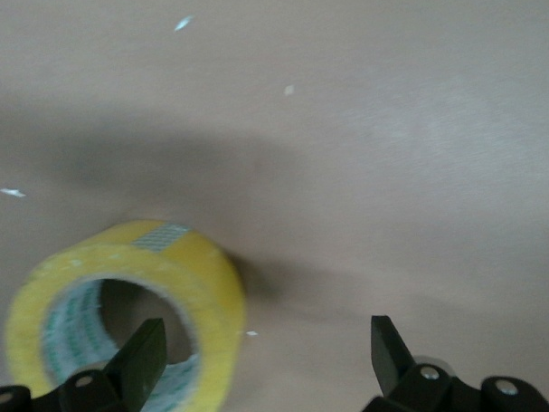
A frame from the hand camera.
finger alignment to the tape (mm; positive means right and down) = -108, 12
